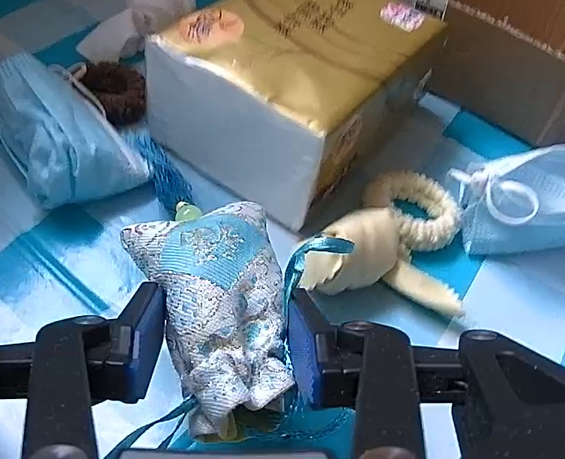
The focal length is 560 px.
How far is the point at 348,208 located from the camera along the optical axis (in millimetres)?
261

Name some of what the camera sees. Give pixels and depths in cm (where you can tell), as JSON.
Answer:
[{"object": "cardboard box", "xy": [484, 16]}, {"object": "gold tissue pack", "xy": [289, 84], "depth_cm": 21.7}]

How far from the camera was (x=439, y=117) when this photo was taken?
31.9 centimetres

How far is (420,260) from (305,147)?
0.264ft

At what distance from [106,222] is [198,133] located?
0.057 m

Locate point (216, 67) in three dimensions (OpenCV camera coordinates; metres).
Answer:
(-0.026, -0.066, 0.218)

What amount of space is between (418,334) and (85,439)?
0.182 metres

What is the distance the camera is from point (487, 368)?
8.3cm

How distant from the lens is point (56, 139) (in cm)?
21.6

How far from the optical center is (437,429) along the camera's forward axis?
197 millimetres

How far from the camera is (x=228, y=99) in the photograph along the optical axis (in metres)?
0.220

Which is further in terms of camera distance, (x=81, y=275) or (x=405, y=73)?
(x=405, y=73)

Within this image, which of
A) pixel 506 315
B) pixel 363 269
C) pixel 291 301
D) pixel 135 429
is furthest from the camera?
pixel 506 315

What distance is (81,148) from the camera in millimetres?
220

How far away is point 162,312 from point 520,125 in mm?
263

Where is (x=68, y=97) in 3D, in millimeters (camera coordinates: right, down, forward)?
(-98, -60, 237)

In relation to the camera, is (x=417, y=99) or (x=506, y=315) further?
(x=417, y=99)

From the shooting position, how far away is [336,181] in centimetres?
24.6
